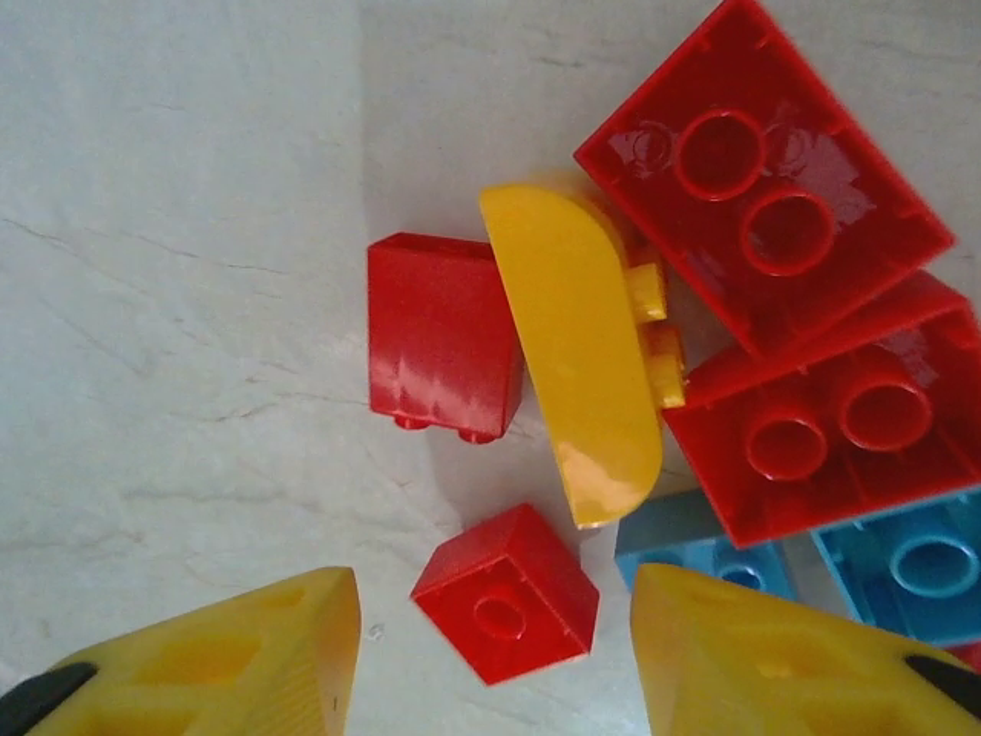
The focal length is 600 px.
To carry something from the small red lego near (x=445, y=351) over to the long blue lego near (x=676, y=529), which direction in the camera image does the arm travel, right or left?
Options: right | left
Answer: right
In image terms, which way, right or left, should the gripper shift to go from the small red lego near (x=445, y=351) over to the long blue lego near (x=676, y=529)?
Options: left | right
Answer: right
